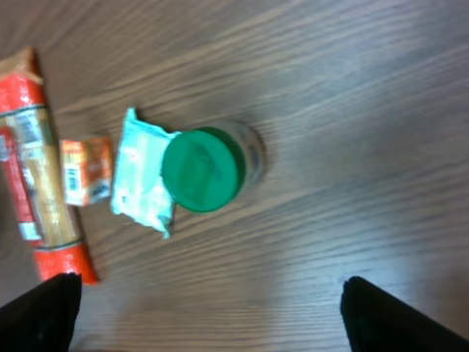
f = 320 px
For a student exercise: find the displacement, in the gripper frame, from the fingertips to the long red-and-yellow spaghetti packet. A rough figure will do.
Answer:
left by 10 inches, up by 1 inch, forward by 12 inches
